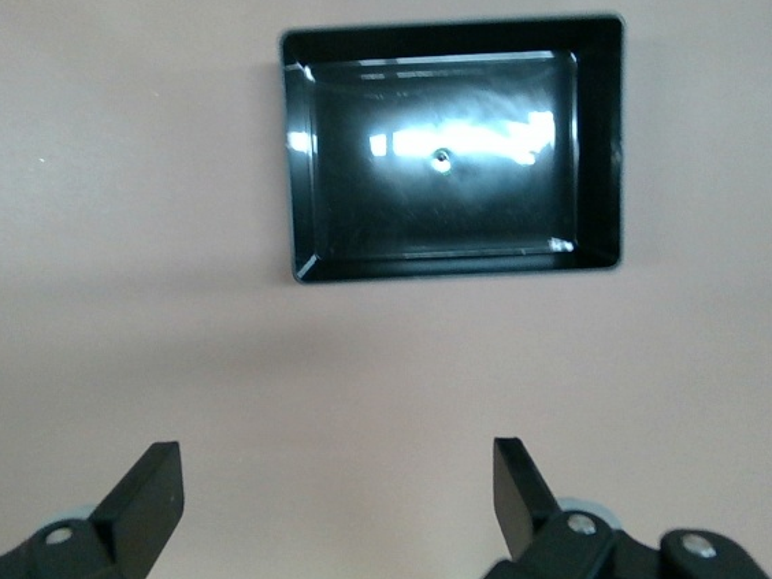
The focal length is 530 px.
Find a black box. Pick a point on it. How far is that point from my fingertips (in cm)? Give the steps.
Where the fingertips would meet: pixel (338, 449), depth: about 16.4 cm
Black box: pixel (479, 200), depth: about 60.3 cm
Forward = object depth - fingertip depth = 60.3 - 16.4 = 43.9 cm
Right of the fingertips: about 13.2 cm
Down from the fingertips: about -12.4 cm
Total distance = sqrt(forward^2 + right^2 + down^2) = sqrt(43.9^2 + 13.2^2 + (-12.4)^2) = 47.5 cm
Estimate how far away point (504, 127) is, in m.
0.59
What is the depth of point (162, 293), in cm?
62.2
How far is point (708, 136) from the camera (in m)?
0.59
